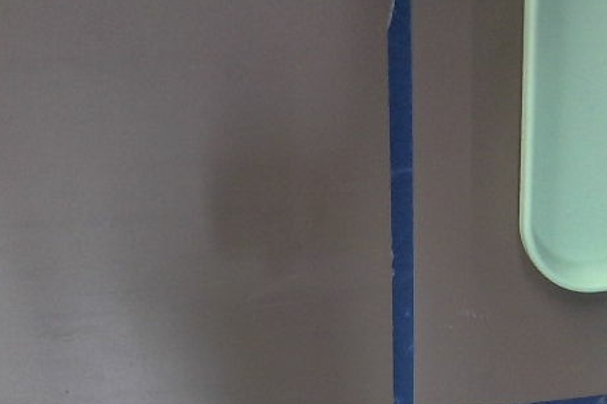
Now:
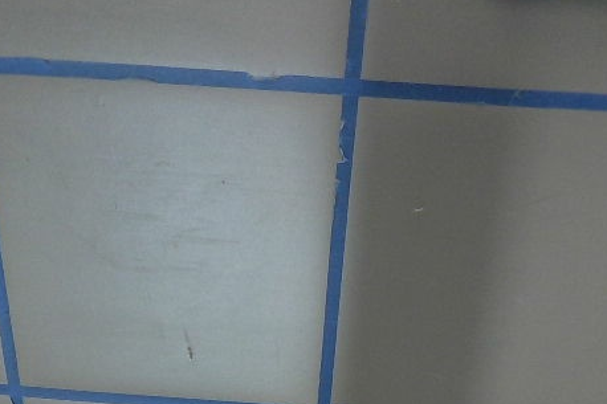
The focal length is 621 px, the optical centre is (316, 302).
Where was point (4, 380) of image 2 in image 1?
out of view
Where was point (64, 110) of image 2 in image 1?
out of view
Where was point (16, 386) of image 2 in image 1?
out of view
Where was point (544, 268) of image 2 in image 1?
out of view
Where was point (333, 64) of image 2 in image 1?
out of view
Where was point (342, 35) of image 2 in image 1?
[387, 372]
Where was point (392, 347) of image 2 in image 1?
out of view
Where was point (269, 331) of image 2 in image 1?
out of view
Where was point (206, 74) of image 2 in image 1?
out of view
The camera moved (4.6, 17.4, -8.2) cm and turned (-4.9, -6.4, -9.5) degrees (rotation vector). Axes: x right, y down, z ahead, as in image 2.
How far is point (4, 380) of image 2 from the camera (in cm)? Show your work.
Same point in image 1: out of view, so can't triangulate
Estimated depth ≈ 47.5 cm
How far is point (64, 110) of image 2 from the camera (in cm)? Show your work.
Same point in image 1: out of view, so can't triangulate
Estimated depth ≈ 39.0 cm
